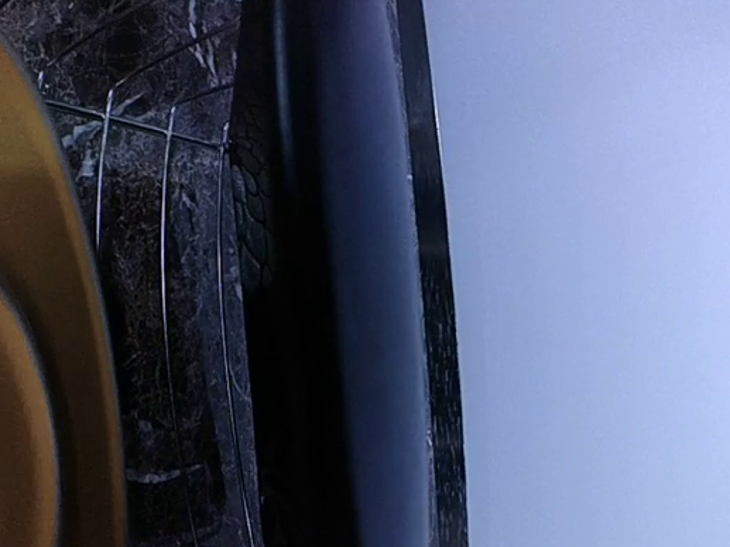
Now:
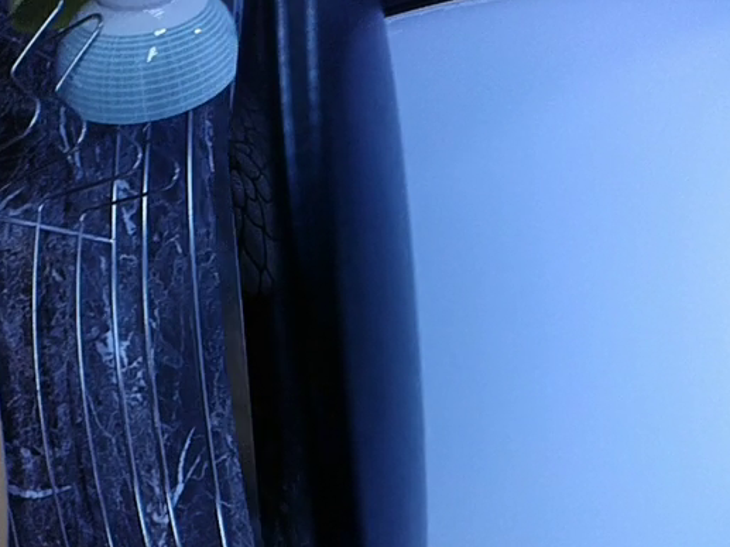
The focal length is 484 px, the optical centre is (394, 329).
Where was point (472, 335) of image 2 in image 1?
[637, 294]
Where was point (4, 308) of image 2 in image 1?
[121, 241]
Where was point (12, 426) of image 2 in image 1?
[129, 392]
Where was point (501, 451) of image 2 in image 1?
[659, 424]
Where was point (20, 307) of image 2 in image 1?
[141, 239]
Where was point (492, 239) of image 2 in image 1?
[661, 189]
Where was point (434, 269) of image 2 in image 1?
[598, 218]
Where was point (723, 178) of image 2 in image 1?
out of view
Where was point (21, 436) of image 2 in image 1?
[141, 405]
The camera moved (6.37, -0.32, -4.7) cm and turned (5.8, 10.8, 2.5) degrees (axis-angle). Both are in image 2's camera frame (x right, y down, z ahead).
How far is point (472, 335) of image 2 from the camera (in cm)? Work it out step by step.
Match in image 1: (637, 294)
Lens distortion: too large to triangulate
Depth by eye: about 49.2 cm
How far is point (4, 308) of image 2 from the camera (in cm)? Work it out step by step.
Match in image 1: (121, 241)
Lens distortion: too large to triangulate
Depth by eye: about 20.1 cm
